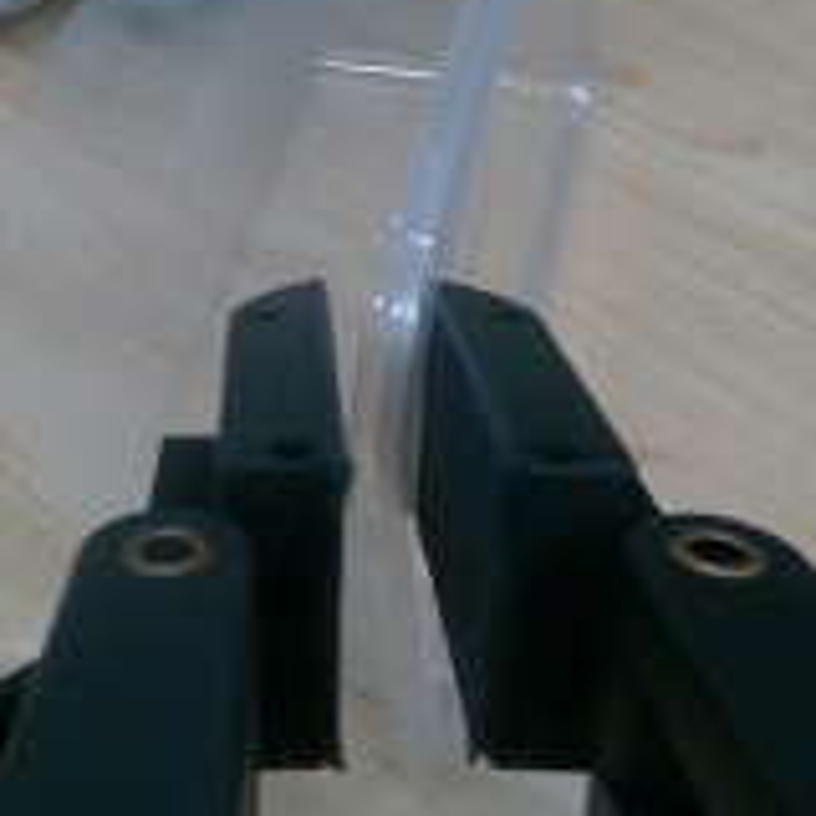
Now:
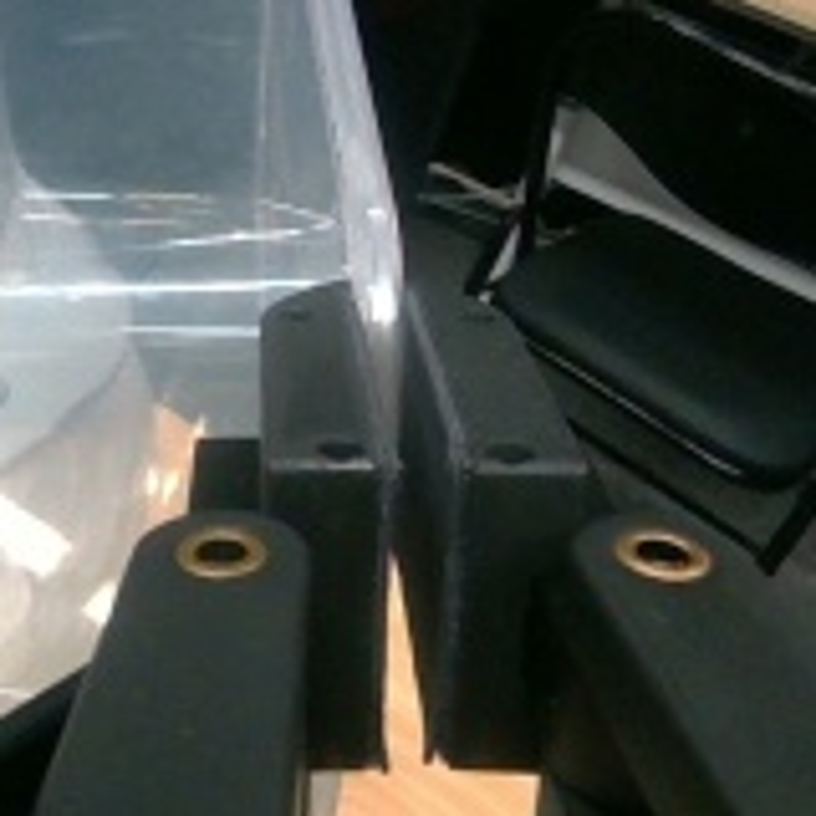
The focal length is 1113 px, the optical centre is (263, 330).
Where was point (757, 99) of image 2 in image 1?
out of view
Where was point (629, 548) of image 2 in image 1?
on the gripper
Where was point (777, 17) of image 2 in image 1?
out of view
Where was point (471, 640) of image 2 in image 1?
on the gripper
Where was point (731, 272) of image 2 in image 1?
out of view
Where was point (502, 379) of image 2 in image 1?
on the gripper
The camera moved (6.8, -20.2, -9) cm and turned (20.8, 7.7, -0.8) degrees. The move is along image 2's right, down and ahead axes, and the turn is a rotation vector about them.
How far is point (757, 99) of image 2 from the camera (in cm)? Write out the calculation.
Same point in image 1: out of view, so can't triangulate
Depth by eye: about 91.2 cm
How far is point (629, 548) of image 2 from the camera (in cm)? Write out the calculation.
Same point in image 1: it moves with the camera, so can't triangulate
Depth by eye: about 7.1 cm
